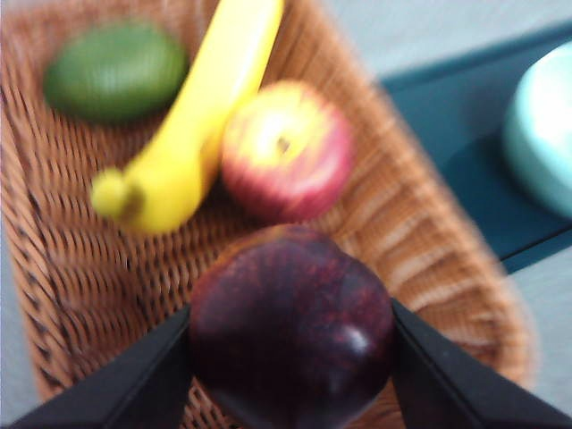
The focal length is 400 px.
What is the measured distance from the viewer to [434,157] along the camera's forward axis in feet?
0.934

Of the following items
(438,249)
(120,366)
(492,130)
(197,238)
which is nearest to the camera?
(120,366)

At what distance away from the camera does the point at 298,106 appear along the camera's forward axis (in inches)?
8.03

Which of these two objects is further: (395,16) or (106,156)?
(395,16)

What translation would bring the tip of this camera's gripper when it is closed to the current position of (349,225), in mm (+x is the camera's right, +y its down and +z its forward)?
(34, -23, 126)

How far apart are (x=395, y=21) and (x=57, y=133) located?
26.7cm

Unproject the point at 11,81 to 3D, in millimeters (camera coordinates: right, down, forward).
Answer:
(-155, -73, 223)

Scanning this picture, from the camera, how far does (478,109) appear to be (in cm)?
30.4

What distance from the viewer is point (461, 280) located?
0.196 m

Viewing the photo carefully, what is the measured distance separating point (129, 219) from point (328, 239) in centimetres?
9.7

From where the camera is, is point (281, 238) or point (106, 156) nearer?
point (281, 238)

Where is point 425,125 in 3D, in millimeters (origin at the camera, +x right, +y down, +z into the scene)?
(96, -65, 294)

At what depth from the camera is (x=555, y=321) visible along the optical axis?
24.8cm

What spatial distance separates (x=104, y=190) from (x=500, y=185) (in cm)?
24.9

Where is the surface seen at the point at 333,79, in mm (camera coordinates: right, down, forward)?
(24, -80, 239)

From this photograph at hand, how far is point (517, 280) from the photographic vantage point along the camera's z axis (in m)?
0.257

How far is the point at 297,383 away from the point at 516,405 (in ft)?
0.137

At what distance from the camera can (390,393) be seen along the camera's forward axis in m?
0.186

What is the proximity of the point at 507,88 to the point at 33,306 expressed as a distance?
1.105 ft

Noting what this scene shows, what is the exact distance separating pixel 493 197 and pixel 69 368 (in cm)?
26.3

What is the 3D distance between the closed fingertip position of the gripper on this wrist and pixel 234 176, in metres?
0.098

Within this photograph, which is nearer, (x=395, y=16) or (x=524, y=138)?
(x=524, y=138)

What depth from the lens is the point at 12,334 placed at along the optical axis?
224 mm

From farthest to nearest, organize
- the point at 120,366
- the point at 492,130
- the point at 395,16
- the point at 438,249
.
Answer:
the point at 395,16, the point at 492,130, the point at 438,249, the point at 120,366

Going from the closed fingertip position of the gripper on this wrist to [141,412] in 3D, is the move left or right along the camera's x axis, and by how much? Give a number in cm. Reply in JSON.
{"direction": "left", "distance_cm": 3.1}

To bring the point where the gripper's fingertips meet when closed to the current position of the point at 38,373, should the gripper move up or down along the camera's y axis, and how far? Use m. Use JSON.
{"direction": "down", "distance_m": 0.033}

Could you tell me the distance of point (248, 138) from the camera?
0.200 m
